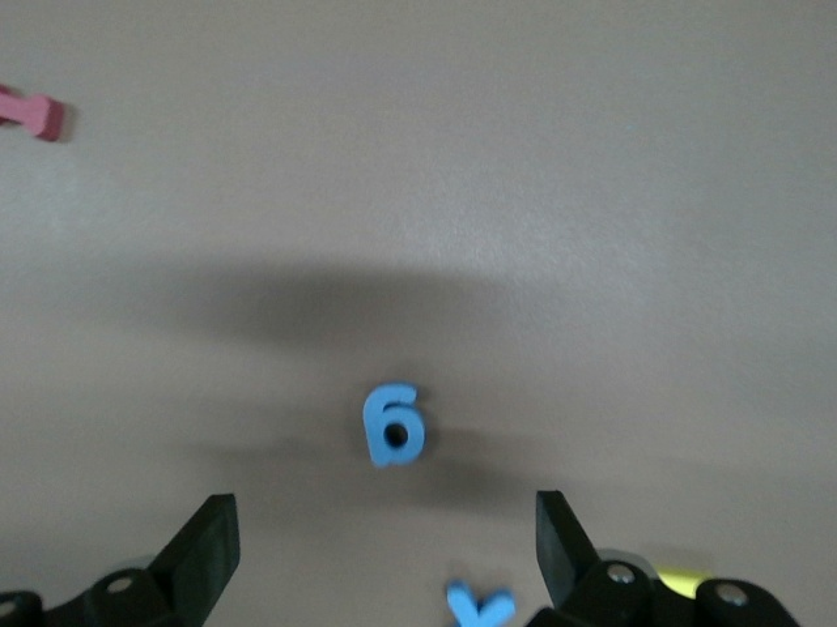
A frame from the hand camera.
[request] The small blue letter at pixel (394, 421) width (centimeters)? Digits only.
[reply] 2.3
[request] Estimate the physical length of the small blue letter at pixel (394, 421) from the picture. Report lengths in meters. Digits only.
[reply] 0.034
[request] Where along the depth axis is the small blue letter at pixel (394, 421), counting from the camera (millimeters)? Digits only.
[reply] 208
